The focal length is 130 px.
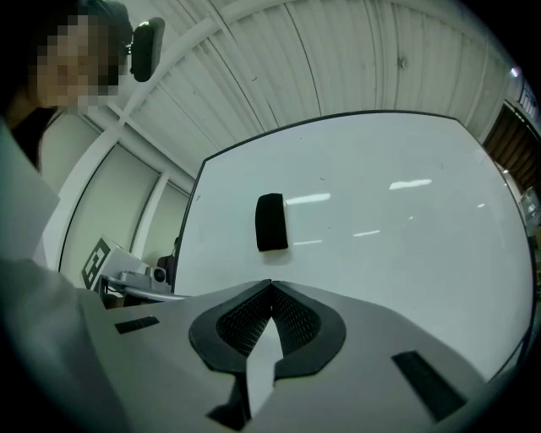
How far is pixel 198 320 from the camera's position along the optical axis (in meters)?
0.051

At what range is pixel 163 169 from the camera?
1.131 m

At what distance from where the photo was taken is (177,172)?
1.284 m

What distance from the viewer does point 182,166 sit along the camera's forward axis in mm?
1210

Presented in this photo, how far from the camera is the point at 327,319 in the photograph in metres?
0.054

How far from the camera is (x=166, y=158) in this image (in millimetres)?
1104

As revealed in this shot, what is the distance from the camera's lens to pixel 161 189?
1.154 metres

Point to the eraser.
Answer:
(270, 223)

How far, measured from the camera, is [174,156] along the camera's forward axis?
3.569 feet
